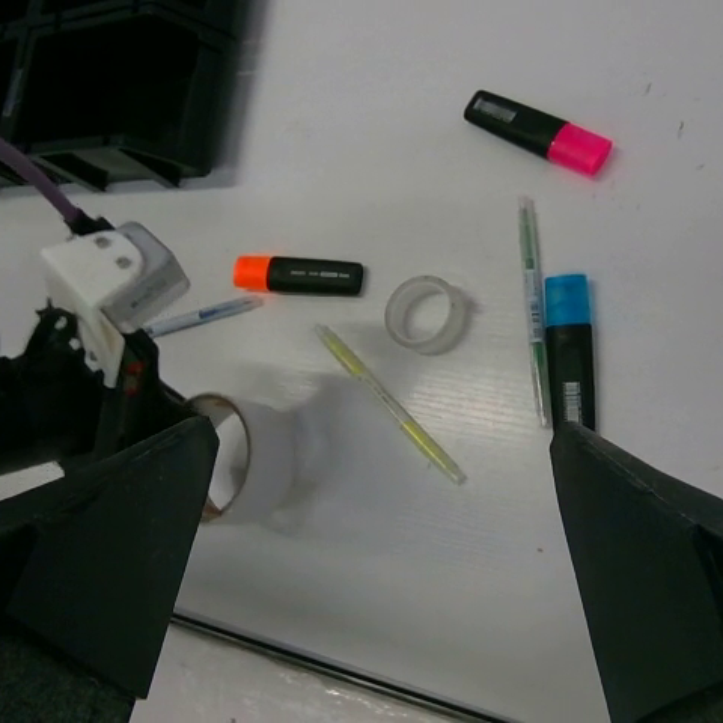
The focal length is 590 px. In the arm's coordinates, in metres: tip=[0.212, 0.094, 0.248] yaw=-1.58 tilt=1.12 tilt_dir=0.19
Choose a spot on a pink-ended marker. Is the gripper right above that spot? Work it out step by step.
Pink-ended marker: pixel (543, 134)
Going straight down, the gripper lands at: (543, 463)
Gap right in the picture ≈ 0.012 m
Gap up in the picture ≈ 0.210 m
Picture right, in the arm's axes = (cos(yaw), sin(yaw)) = (cos(-1.58), sin(-1.58)) = (-0.009, -1.000)
Picture up, in the arm's axes = (-sin(yaw), cos(yaw)) = (1.000, -0.009)
Move = gap right * picture right + gap up * picture up = 0.012 * (-0.009, -1.000) + 0.210 * (1.000, -0.009) = (0.210, -0.014) m
Goal = tip + move = (0.212, 0.094) + (0.210, -0.014) = (0.422, 0.080) m
Length of the move = sqrt(0.210^2 + (-0.014)^2) = 0.210 m
Lined up (within 0.02 m)? 0.210 >= 0.02, so no
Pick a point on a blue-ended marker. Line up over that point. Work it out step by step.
Blue-ended marker: pixel (241, 305)
Going straight down, the gripper lands at: (543, 463)
Gap right in the picture ≈ -0.227 m
Gap up in the picture ≈ 0.125 m
Picture right, in the arm's axes = (cos(yaw), sin(yaw)) = (cos(-1.58), sin(-1.58)) = (-0.009, -1.000)
Picture up, in the arm's axes = (-sin(yaw), cos(yaw)) = (1.000, -0.009)
Move = gap right * picture right + gap up * picture up = -0.227 * (-0.009, -1.000) + 0.125 * (1.000, -0.009) = (0.127, 0.226) m
Goal = tip + move = (0.212, 0.094) + (0.127, 0.226) = (0.339, 0.320) m
Length of the move = sqrt(0.127^2 + 0.226^2) = 0.259 m
Lined up before moving (within 0.02 m)? 0.259 >= 0.02, so no
